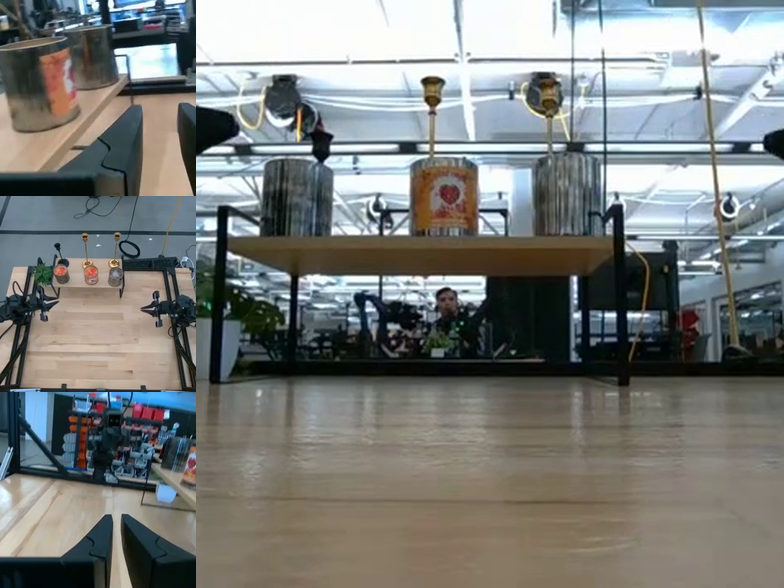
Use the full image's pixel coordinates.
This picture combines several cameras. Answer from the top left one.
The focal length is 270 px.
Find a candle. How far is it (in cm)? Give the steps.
Pixel: (38, 83)
Edge pixels: (5, 90), (71, 79)
Span in the image = √((71 - 5)² + (90 - 79)²) = 67 px
Real span ≈ 6.6 cm
Distance from the camera = focal length × real span / span in the image = 270 × 6.6 / 67 = 26.6 cm
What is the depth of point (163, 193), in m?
0.379
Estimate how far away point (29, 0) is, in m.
4.829
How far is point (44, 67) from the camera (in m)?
0.266
